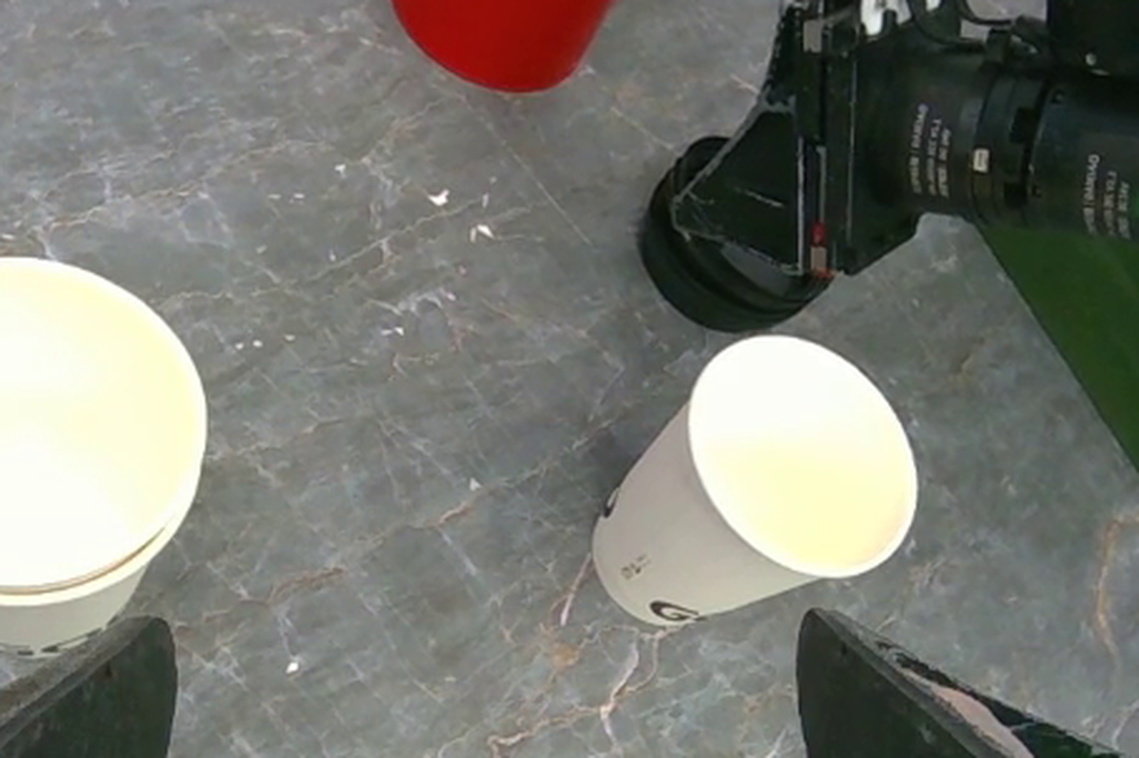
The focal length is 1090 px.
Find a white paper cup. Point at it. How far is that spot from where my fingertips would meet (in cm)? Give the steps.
Where the fingertips would meet: at (480, 641), depth ~ 14.9 cm
White paper cup: at (762, 504), depth ~ 35.8 cm
Forward = object depth - fingertip depth = 35.8 - 14.9 = 20.9 cm
Right of the fingertips ~ 9.1 cm
Down from the fingertips ~ -1.9 cm
Straight-line distance = sqrt(forward**2 + right**2 + down**2) = sqrt(20.9**2 + 9.1**2 + (-1.9)**2) = 22.9 cm
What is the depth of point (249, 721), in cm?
37.8
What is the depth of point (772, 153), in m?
0.41
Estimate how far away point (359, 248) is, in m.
0.47
